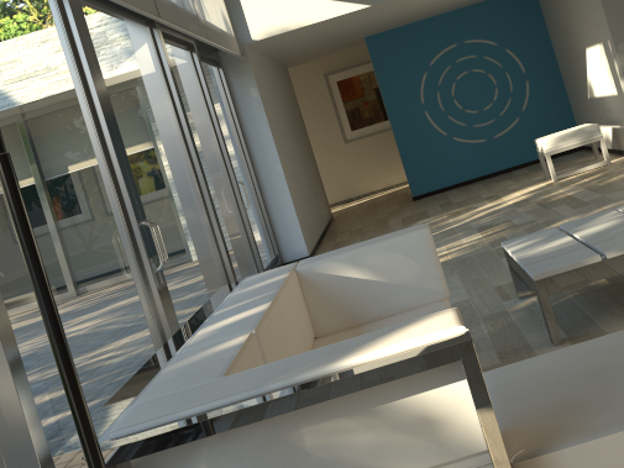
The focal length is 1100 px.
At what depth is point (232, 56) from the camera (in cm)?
1058

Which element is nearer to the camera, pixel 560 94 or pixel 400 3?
pixel 400 3

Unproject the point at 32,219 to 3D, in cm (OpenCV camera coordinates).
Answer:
(-92, -5, 371)

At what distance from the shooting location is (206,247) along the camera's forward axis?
21.3 ft

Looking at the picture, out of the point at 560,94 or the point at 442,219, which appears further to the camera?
the point at 560,94

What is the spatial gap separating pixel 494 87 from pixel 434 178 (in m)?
1.41

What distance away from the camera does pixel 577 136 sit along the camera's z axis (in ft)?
35.9

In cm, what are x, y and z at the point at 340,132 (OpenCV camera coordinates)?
(46, -165, 1784)

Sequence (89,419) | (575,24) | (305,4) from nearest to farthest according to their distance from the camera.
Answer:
1. (89,419)
2. (305,4)
3. (575,24)

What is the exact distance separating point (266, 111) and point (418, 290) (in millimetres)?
6777

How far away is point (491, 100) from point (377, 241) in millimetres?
10003

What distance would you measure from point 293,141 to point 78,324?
902 centimetres

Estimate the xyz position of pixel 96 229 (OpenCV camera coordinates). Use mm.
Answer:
(-845, -24, 4404)

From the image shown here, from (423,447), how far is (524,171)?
1152cm

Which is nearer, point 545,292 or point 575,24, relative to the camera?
point 545,292

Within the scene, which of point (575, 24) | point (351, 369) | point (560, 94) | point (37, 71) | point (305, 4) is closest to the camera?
point (351, 369)

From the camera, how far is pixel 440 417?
85.9 inches

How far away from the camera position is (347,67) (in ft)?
58.1

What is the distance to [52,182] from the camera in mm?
4018

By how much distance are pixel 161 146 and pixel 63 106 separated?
1.63 meters

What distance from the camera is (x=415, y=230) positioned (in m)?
4.18

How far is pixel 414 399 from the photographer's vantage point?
218 cm

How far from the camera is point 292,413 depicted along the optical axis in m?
2.20
